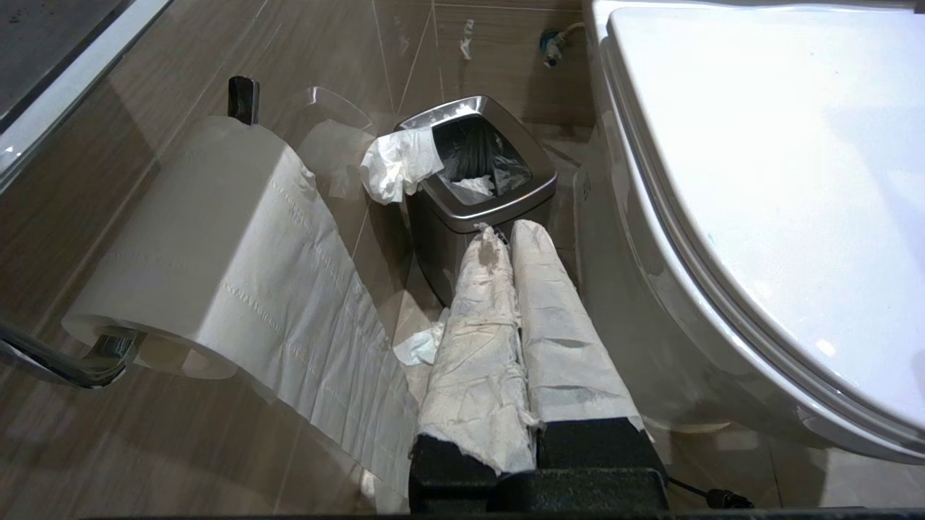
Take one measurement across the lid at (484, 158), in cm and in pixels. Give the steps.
Real size ≈ 18.0 cm
Opposite edges: (422, 181), (535, 140)
Size in pixels = √((535 − 422)² + (181 − 140)²) = 120 px
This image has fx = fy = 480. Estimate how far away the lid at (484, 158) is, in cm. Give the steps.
Distance = focal length × real size / size in pixels = 480 × 18.0 / 120 = 72.0 cm
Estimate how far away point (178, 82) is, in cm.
28.5
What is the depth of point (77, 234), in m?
0.232
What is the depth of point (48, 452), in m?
0.226
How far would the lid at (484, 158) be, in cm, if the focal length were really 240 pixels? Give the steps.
Distance = focal length × real size / size in pixels = 240 × 18.0 / 120 = 36.0 cm
